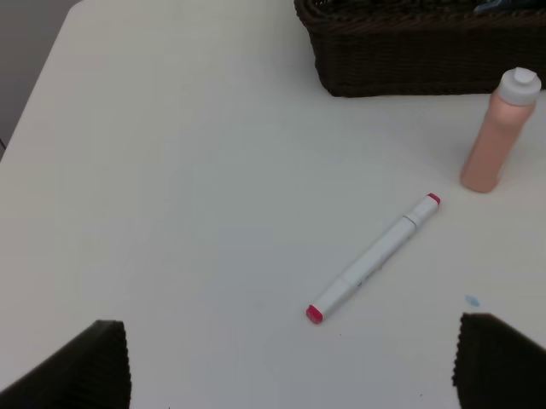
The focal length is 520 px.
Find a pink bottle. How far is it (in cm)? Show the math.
Location: (499, 133)
Opposite edges: (483, 121), (517, 138)
Size in the image = √((517 − 483)² + (138 − 121)²) = 38 px
Physical size ≈ 2.7 cm
Distance = focal length × physical size ÷ size in the image = 520 × 2.7 ÷ 38 = 36.9 cm
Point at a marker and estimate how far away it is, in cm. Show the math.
Location: (374, 258)
Opposite edges: (366, 250), (380, 265)
Size in the image = √((380 − 366)² + (265 − 250)²) = 21 px
Physical size ≈ 1.5 cm
Distance = focal length × physical size ÷ size in the image = 520 × 1.5 ÷ 21 = 37.1 cm
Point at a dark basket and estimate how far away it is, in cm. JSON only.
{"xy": [409, 52], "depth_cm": 44.9}
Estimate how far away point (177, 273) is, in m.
0.395
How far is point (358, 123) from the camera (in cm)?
48.9
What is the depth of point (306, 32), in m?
0.582
